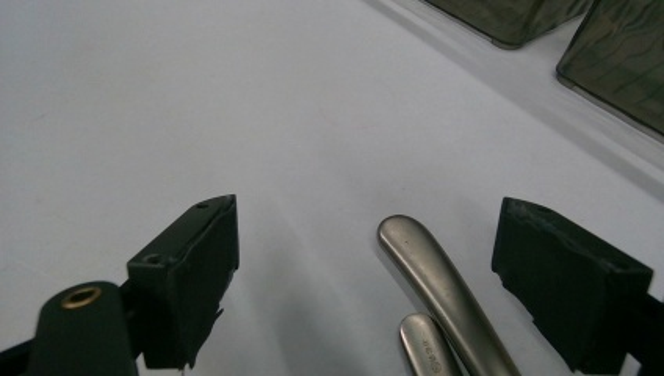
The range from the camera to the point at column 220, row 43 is 21 centimeters.
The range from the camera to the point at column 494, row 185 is 14 centimeters.
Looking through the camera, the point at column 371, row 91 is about 18 centimeters away.
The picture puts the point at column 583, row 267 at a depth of 6 centimeters.
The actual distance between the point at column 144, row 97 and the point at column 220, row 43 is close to 6 centimeters.
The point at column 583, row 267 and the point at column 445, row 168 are 8 centimeters apart.
